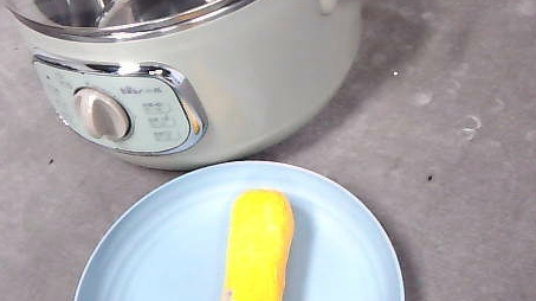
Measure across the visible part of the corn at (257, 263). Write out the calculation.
Real size ≈ 3.7 cm
Edges: (226, 259), (286, 268)
Size in the image = √((286 − 226)² + (268 − 259)²) = 61 px
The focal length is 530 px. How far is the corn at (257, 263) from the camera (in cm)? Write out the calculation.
Depth = focal length × real size / size in the image = 530 × 3.7 / 61 = 32.1 cm
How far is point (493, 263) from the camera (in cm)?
31.9
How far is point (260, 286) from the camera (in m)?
0.32
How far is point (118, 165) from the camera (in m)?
0.43
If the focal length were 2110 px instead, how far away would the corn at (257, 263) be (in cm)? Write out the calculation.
Depth = focal length × real size / size in the image = 2110 × 3.7 / 61 = 128.0 cm
